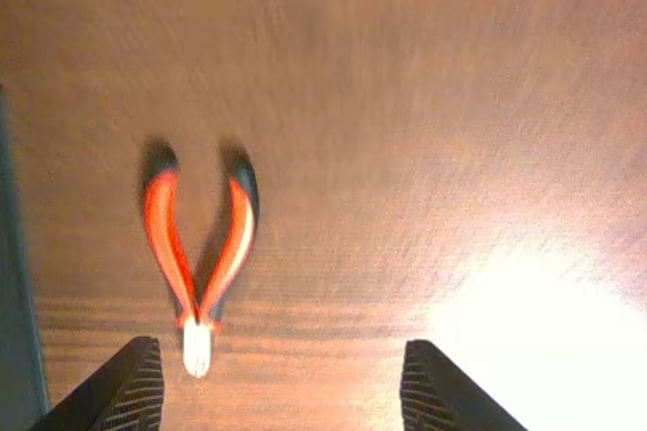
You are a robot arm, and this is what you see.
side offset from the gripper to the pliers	Left by 4.1 cm.
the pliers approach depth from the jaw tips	13.0 cm.
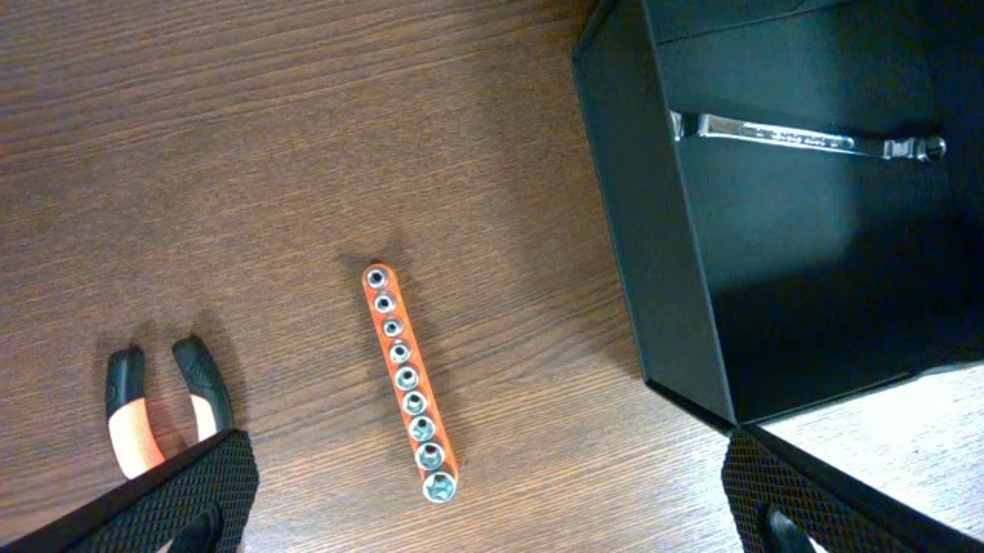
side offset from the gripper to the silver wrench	Right by 24.0 cm.
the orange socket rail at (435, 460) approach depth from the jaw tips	10.7 cm.
